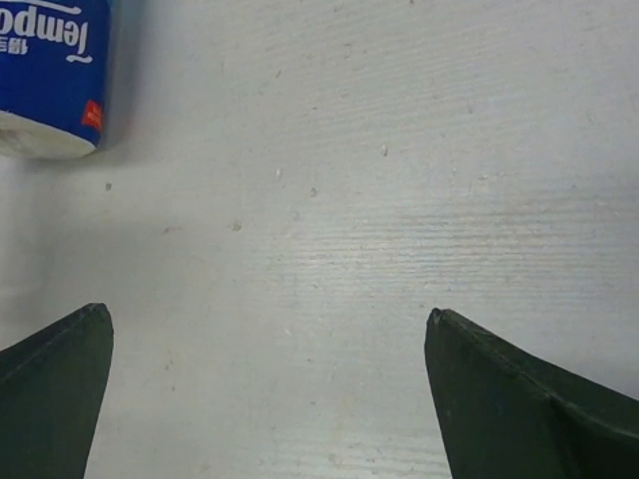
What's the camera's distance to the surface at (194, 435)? 285 millimeters.
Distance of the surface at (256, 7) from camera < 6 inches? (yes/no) No.
